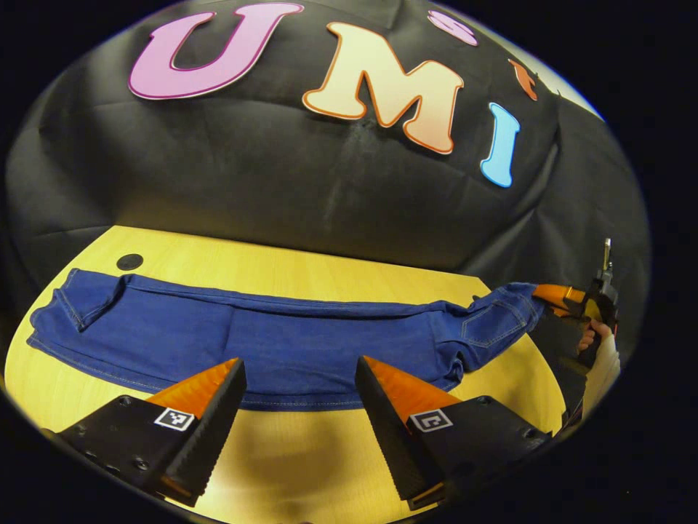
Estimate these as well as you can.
- Can you see whether the spot at (274,384) or the spot at (306,367) is farther from the camera?
- The spot at (306,367)
- How far away does the spot at (256,108) sit from the point where this was shot?
- Around 279 mm
- Find the distance between the spot at (315,180) and the camera.
- Around 399 mm
